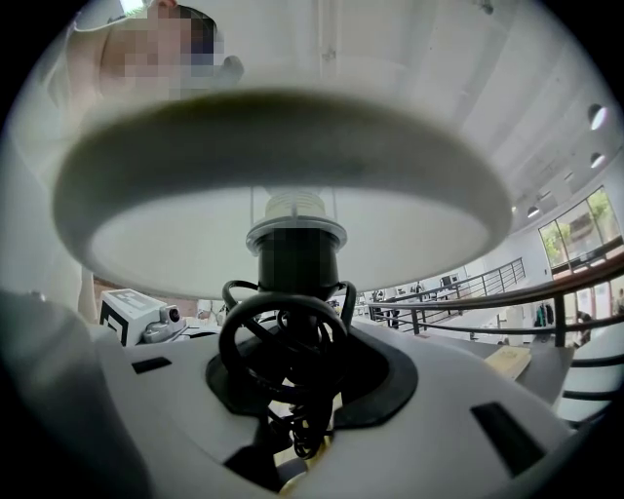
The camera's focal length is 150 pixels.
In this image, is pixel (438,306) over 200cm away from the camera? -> nope
